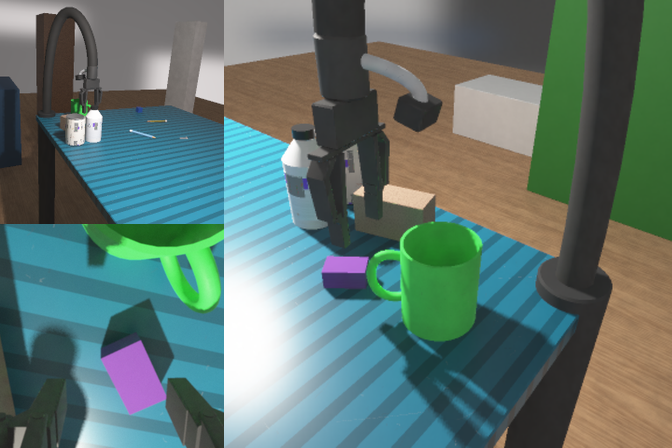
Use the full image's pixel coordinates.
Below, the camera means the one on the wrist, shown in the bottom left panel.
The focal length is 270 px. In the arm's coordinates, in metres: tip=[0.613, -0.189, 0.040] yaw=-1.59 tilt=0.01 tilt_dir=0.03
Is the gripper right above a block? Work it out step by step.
Block: at (132, 373)
Going straight down, the gripper lands at: (112, 365)
Gap right in the picture ≈ 0.014 m
Gap up in the picture ≈ -0.007 m
Picture right, in the arm's axes = (cos(yaw), sin(yaw)) = (cos(-1.59), sin(-1.59)) = (-0.019, -1.000)
Picture up, in the arm's axes = (-sin(yaw), cos(yaw)) = (1.000, -0.019)
Move = gap right × picture right + gap up × picture up = 0.014 × (-0.019, -1.000) + (-0.007) × (1.000, -0.019) = (-0.007, -0.014) m
New position = tip + move = (0.613, -0.189) + (-0.007, -0.014) = (0.606, -0.203) m
Length of the move = √((-0.007)² + (-0.014)²) = 0.016 m
Lined up (within 0.02 m)? 0.016 < 0.02, so yes
